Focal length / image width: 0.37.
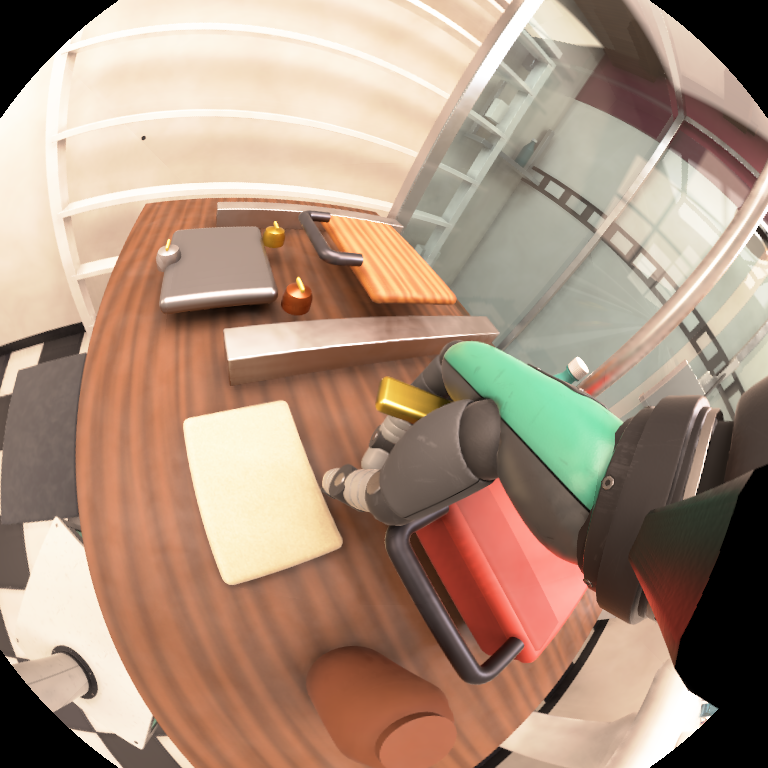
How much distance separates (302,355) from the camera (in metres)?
0.258

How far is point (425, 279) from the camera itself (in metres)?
0.363

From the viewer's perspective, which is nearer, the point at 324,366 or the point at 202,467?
the point at 202,467

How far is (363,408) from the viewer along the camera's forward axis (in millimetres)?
291

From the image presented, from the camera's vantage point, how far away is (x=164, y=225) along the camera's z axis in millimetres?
338

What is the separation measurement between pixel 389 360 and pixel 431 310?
0.169 metres

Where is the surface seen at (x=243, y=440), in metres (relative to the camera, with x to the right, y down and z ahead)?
(-0.114, 0.046, 0.206)

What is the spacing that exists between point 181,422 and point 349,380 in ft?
0.586

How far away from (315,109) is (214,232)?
2.981 feet

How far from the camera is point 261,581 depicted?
159 millimetres

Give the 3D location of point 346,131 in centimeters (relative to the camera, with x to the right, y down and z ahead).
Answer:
(-13.0, -87.4, 69.1)

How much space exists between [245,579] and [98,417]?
7.71 inches

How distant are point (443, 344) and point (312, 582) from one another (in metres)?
0.318

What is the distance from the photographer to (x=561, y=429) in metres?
0.066

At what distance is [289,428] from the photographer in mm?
230

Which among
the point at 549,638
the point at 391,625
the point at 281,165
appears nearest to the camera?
the point at 549,638

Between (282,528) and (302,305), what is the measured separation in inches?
8.47

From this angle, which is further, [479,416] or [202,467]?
[202,467]

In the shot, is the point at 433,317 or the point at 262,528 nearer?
the point at 262,528

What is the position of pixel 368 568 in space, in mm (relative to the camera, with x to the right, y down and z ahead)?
(-13, 151, 196)

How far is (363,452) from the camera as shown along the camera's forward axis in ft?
0.855

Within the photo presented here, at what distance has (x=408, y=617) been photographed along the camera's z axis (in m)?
0.179

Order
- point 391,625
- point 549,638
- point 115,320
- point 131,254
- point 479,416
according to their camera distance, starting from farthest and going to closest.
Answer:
point 131,254 → point 115,320 → point 391,625 → point 549,638 → point 479,416
